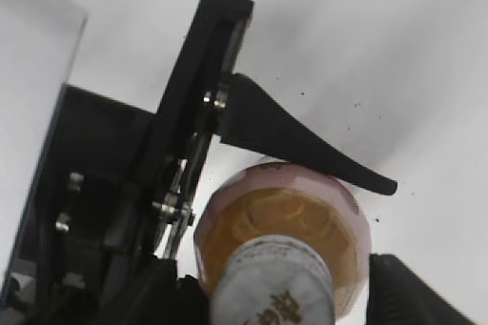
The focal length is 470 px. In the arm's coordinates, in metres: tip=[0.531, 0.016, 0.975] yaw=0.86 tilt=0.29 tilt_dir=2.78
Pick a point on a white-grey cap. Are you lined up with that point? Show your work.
White-grey cap: pixel (272, 307)
Where the gripper would land: (274, 292)
Gap right in the picture ≈ 0.001 m
Gap up in the picture ≈ 0.002 m
Picture right, in the arm's axes = (cos(yaw), sin(yaw)) = (cos(0.86), sin(0.86)) = (0.652, 0.758)
Picture up, in the arm's axes = (-sin(yaw), cos(yaw)) = (-0.758, 0.652)
Move = gap right × picture right + gap up × picture up = 0.001 × (0.652, 0.758) + 0.002 × (-0.758, 0.652) = (-0.001, 0.002) m
New position = tip + move = (0.531, 0.016) + (-0.001, 0.002) = (0.530, 0.018) m
Length of the move = √((-0.001)² + 0.002²) = 0.002 m
Lined up (within 0.02 m)? 0.002 < 0.02, so yes
